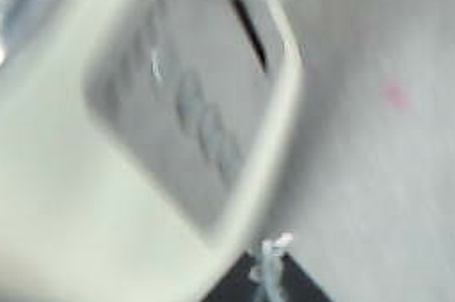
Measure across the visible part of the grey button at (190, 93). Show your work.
Real span ≈ 2.1 cm
Edge pixels: (190, 70), (190, 132)
Span in the image = 132 - 70 = 62 px
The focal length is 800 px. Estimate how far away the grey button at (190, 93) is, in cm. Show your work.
Distance from the camera = focal length × real span / span in the image = 800 × 2.1 / 62 = 27.1 cm
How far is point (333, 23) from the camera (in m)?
0.378
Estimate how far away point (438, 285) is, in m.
0.310
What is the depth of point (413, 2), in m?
0.373
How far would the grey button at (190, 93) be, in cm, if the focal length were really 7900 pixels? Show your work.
Distance from the camera = focal length × real span / span in the image = 7900 × 2.1 / 62 = 267.6 cm
